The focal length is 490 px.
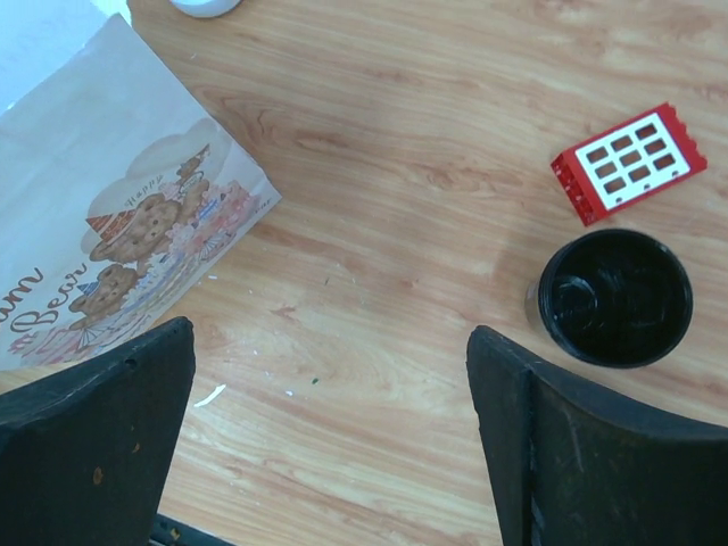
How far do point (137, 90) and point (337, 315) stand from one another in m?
0.261

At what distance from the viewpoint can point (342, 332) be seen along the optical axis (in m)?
0.430

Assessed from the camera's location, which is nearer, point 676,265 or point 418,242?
point 676,265

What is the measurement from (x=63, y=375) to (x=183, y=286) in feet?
1.116

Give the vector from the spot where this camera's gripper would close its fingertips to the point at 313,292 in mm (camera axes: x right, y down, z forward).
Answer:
(-35, 1, 287)

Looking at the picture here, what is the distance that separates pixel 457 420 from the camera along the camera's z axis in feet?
1.364

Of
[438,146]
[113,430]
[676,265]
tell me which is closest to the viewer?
[113,430]

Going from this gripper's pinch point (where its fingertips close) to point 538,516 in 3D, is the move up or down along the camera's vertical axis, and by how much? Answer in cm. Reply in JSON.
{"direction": "down", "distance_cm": 2.8}

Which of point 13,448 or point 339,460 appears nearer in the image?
point 13,448

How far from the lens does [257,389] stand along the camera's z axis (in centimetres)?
42.9

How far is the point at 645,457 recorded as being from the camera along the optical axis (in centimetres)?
5.9

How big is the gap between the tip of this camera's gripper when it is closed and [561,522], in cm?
8.4

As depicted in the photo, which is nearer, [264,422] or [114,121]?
[114,121]

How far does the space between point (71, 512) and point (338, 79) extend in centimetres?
43.7

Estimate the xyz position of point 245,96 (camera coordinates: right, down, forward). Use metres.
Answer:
(-0.114, -0.169, 0.462)

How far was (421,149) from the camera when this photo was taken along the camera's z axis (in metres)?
0.444

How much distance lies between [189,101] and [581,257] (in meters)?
0.274

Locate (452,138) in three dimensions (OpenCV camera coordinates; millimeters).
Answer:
(79, -122, 444)

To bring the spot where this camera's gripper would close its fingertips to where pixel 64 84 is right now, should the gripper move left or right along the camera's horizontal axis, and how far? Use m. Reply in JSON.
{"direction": "left", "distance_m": 0.107}

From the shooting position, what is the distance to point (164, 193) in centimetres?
29.2

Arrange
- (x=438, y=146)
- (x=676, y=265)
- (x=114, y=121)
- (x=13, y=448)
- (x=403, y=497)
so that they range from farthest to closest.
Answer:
(x=438, y=146), (x=403, y=497), (x=676, y=265), (x=114, y=121), (x=13, y=448)

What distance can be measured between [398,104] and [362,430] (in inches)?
11.60

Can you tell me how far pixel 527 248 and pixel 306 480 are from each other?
277 millimetres

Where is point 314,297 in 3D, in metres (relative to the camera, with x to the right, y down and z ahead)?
(-0.045, 0.022, 0.436)

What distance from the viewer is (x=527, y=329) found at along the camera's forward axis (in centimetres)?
42.1

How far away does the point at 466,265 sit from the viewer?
1.411ft

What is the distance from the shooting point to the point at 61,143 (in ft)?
0.675
